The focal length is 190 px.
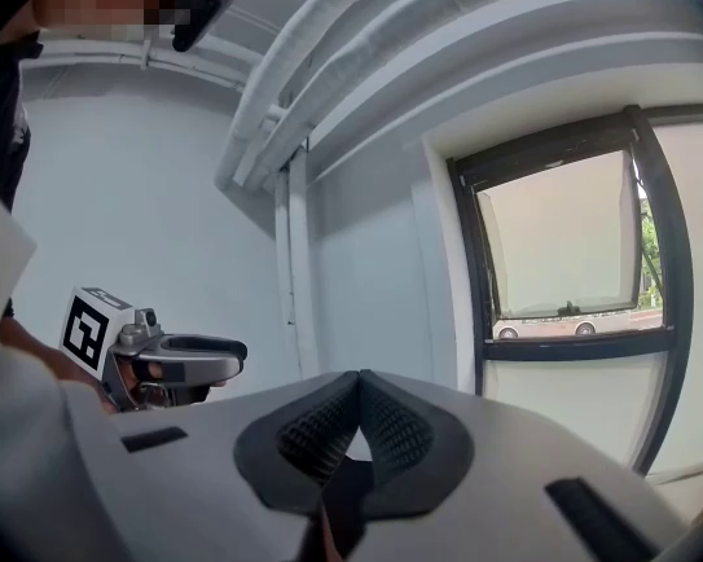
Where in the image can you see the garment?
(334, 560)

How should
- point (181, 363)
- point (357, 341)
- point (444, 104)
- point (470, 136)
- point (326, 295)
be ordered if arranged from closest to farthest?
point (181, 363) → point (444, 104) → point (470, 136) → point (357, 341) → point (326, 295)

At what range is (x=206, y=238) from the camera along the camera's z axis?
1.042 m

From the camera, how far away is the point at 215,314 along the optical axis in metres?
1.046

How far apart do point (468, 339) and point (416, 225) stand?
0.503 metres

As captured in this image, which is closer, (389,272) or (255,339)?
(389,272)

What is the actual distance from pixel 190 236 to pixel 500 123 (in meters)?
1.641

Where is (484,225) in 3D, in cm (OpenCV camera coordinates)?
(64.8, -26.7, 82.3)

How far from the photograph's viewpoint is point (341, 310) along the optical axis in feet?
3.455

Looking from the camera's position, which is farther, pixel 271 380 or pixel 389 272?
pixel 271 380

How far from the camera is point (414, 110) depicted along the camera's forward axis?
64.5 centimetres

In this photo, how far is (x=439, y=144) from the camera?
677mm

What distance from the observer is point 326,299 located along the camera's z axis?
114.0 centimetres

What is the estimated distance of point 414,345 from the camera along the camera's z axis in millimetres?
738

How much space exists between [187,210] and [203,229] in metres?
0.166

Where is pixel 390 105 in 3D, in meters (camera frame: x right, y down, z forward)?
(0.174, -0.806, 0.708)

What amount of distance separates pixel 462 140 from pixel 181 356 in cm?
103.3

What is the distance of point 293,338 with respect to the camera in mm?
999
